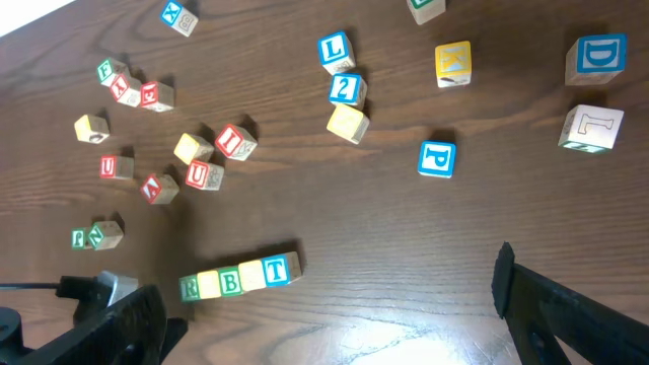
How far should the jaws open to grab the blue-framed cube @ 436,165? Roughly is fine.
Answer: 3 cm.
Tell me the distance from the viewpoint to the yellow cube @ 451,54. Roughly is fine.
Answer: 30 cm.
What is the distance between the camera and the blue-framed cube @ 436,165? Roughly is fine.
Answer: 30 cm.
camera to the yellow block @ 250,269 distance pls
Roughly is fine.
Answer: 36 cm.
